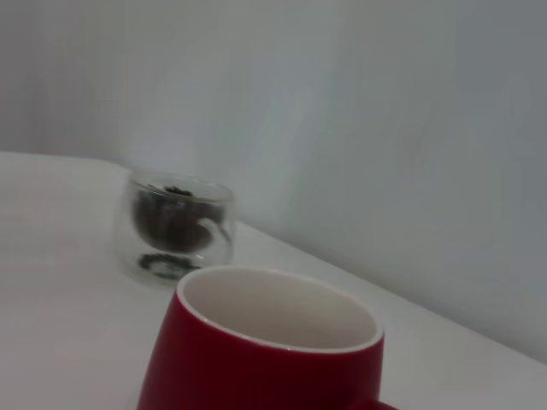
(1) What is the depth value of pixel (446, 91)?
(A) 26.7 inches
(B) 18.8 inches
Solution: (B) 18.8 inches
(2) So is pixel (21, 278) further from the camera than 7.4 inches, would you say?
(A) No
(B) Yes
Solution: (B) Yes
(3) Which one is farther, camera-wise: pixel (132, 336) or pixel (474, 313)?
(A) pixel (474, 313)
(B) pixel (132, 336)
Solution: (A) pixel (474, 313)
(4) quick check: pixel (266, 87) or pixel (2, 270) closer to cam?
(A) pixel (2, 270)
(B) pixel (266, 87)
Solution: (A) pixel (2, 270)
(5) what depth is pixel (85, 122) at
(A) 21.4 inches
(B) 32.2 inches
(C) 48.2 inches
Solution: (B) 32.2 inches
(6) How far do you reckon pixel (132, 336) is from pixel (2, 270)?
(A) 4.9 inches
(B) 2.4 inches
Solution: (A) 4.9 inches
